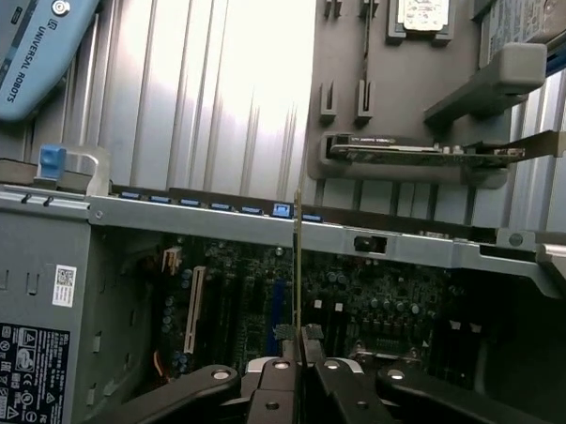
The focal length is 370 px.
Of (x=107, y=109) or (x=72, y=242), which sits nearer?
(x=72, y=242)

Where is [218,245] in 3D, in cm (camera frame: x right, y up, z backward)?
(-6.6, -3.4, -37.3)

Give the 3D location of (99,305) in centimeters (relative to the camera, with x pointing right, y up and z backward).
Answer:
(-12.8, -6.5, -25.3)

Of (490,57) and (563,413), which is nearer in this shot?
(563,413)

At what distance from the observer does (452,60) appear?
383 mm

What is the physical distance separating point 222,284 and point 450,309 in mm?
230

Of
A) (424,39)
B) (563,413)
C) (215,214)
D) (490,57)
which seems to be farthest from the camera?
(424,39)

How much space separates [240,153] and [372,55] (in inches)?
6.62

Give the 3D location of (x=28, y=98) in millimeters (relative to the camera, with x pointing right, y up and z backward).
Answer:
(-249, 111, -358)

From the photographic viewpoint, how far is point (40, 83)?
35.7 centimetres

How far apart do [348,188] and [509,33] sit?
19.5cm

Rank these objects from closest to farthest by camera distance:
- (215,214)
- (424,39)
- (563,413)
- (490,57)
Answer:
(215,214) < (563,413) < (490,57) < (424,39)

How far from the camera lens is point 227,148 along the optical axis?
390mm

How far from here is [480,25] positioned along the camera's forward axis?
383mm

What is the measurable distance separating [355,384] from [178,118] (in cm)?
35.5

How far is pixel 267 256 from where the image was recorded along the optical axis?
1.226 ft

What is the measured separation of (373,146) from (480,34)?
0.19 metres

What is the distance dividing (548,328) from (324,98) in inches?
10.82

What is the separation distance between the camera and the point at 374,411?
8.0cm

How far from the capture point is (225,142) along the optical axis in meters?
0.39

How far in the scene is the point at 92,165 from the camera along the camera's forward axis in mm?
257

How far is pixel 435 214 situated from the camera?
0.39 m
